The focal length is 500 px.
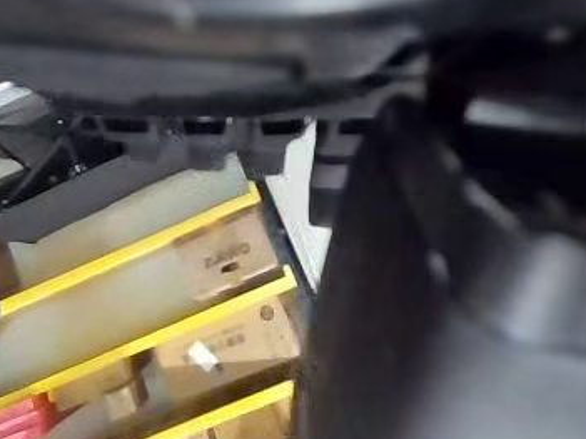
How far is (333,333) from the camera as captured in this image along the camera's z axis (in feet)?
0.232

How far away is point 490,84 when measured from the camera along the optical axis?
0.181 ft

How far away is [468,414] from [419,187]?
0.101ft

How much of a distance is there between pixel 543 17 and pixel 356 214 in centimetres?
2.9

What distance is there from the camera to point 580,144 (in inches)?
2.15

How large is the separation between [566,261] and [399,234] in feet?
0.053

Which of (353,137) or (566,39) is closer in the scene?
(566,39)

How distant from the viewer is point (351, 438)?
2.86 inches

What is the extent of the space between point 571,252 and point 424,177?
1.6 centimetres

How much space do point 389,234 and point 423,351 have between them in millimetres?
15

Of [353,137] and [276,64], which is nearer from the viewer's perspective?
[276,64]

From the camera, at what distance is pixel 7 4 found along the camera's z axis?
50mm

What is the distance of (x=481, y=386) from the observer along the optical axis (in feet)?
0.211

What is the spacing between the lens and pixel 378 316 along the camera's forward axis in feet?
0.210

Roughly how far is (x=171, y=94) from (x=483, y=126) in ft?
0.123

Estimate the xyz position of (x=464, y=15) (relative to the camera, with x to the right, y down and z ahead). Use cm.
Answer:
(1.8, -2.1, 5.4)

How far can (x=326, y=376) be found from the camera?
75mm

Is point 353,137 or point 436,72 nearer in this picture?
point 436,72

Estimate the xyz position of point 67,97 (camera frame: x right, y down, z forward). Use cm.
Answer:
(-3.1, -1.7, 6.6)

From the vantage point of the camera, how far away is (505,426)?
2.65 inches

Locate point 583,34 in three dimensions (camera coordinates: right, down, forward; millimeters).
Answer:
(30, -19, 54)
